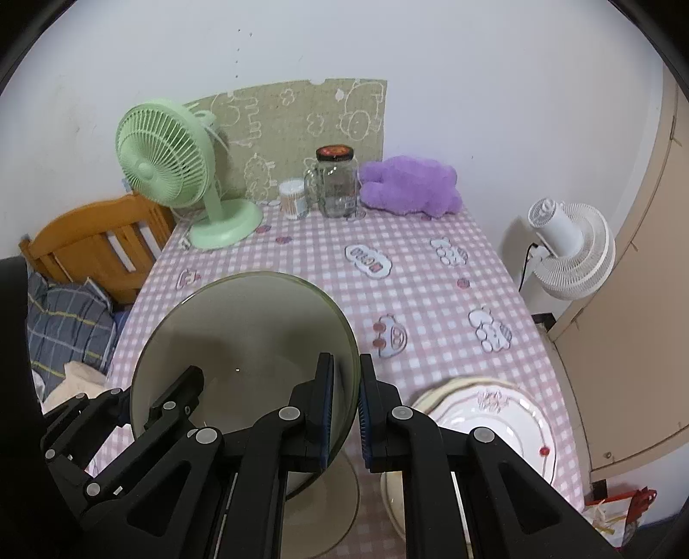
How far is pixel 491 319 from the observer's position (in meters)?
0.366

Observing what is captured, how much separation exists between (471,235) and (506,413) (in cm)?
38.2

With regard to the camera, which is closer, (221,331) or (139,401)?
(139,401)

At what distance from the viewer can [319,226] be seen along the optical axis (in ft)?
1.707

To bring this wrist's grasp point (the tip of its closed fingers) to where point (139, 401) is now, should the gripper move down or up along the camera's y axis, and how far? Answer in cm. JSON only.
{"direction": "down", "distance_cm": 2.2}

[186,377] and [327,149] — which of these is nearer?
[186,377]

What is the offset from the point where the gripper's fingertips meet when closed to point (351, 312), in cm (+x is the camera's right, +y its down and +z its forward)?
(1.2, -1.1, 25.3)

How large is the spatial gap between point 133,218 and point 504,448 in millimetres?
836

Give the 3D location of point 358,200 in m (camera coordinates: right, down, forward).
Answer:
(0.038, -0.216, 0.577)

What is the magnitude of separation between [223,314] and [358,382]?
0.332 feet

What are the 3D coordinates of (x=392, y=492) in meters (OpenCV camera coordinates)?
(0.047, 0.183, 0.193)

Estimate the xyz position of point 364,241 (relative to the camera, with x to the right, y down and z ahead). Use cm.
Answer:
(4.1, -10.0, 48.7)

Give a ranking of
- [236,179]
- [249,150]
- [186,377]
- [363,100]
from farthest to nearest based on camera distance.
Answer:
[236,179] > [249,150] > [363,100] > [186,377]

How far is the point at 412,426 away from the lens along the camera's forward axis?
0.234ft

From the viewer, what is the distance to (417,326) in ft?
1.190

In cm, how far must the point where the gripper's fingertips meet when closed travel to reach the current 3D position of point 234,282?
8.4

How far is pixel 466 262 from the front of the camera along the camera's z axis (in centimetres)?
44.9

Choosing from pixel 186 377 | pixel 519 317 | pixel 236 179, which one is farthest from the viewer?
pixel 236 179

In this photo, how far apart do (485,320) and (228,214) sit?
0.542 m

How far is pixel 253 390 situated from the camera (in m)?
0.157

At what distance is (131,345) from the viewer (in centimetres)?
33.7

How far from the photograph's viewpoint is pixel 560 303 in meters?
1.036

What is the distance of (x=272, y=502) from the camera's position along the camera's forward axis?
46 mm

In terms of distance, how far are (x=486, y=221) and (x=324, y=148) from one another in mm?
514

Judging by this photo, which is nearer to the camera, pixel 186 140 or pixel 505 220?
pixel 186 140

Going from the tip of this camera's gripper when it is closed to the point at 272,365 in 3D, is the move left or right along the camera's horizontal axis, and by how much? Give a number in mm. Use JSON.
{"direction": "left", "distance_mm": 45}

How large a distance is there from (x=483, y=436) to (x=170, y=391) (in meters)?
0.145
